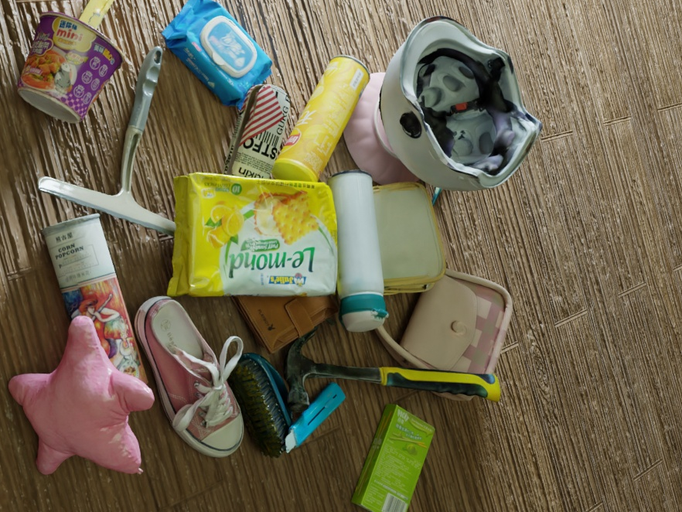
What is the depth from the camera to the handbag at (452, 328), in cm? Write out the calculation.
Edges: (375, 329), (508, 328)
True size parallel to the image plane: about 20.7 cm
Size in pixels = sqrt((508 - 375)^2 + (329 - 328)^2) = 133 px
Focal length: about 710 px
Distance from the camera = focal length * true size / size in pixels = 710 * 20.7 / 133 = 110.5 cm
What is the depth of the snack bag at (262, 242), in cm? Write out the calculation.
Edges: (173, 235), (336, 235)
True size parallel to the image plane: about 21.7 cm
Size in pixels = 336 - 173 = 163 px
Distance from the camera = focal length * true size / size in pixels = 710 * 21.7 / 163 = 94.5 cm
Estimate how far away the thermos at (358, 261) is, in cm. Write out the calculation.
Edges: (347, 171), (366, 331)
True size parallel to the image plane: about 22.9 cm
Size in pixels = sqrt((366 - 347)^2 + (331 - 171)^2) = 161 px
Distance from the camera = focal length * true size / size in pixels = 710 * 22.9 / 161 = 101.0 cm
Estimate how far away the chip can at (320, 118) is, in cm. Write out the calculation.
Edges: (355, 58), (291, 180)
True size parallel to the image plane: about 20.4 cm
Size in pixels = sqrt((355 - 291)^2 + (180 - 58)^2) = 138 px
Distance from the camera = focal length * true size / size in pixels = 710 * 20.4 / 138 = 105.0 cm
